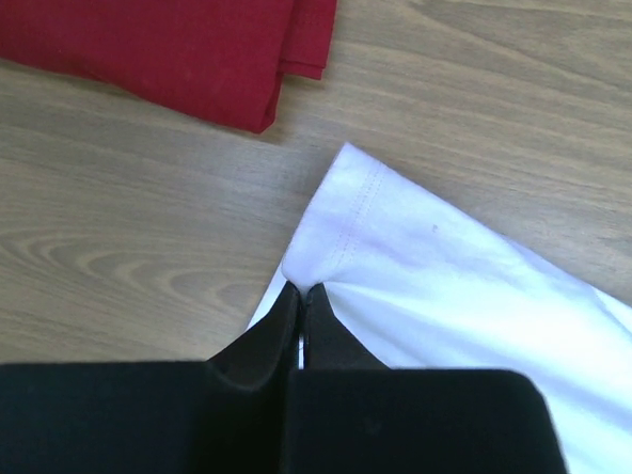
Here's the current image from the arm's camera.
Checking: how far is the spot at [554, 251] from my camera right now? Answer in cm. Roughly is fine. 22 cm
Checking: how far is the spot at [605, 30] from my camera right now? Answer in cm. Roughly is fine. 21 cm
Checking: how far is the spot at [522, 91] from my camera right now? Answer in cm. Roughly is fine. 21 cm
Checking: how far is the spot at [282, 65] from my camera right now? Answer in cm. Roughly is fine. 18 cm
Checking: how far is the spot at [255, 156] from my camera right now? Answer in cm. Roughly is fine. 22 cm
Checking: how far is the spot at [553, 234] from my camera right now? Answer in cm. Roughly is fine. 22 cm
